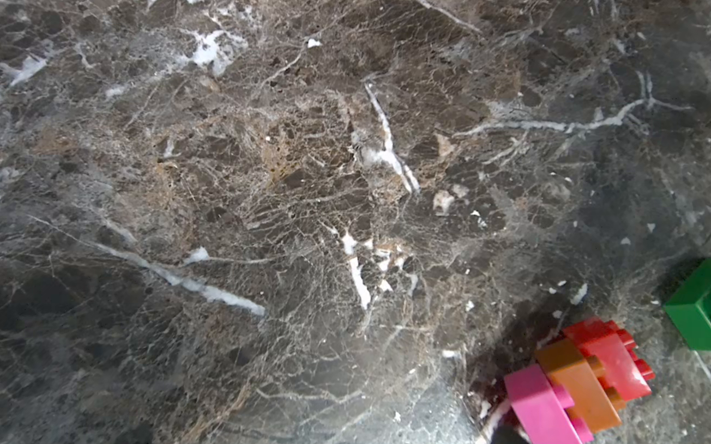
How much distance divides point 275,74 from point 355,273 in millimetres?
119

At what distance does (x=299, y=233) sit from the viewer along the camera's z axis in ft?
0.64

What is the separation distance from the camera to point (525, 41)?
29.8 cm

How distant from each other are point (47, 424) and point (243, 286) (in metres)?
0.10

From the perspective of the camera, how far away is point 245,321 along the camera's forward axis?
173mm

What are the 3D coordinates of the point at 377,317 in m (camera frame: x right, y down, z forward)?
(0.011, 0.048, 0.197)

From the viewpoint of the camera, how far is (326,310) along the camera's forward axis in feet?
0.62

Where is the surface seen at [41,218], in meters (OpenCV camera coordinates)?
(-0.146, -0.002, 0.154)

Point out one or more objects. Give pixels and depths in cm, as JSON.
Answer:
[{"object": "brown marble-patterned tabletop", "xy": [193, 146], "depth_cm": 18.9}]

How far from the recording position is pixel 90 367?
0.14 m

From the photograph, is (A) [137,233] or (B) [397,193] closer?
(A) [137,233]

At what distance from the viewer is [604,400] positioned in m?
0.19

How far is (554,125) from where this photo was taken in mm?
282

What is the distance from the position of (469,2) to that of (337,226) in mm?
199

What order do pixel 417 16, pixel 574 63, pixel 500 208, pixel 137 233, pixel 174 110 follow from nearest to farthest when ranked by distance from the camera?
pixel 137 233 → pixel 174 110 → pixel 500 208 → pixel 417 16 → pixel 574 63

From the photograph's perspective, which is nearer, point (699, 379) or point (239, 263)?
point (239, 263)

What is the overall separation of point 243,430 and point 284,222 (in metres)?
0.10

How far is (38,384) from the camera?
13.7 cm
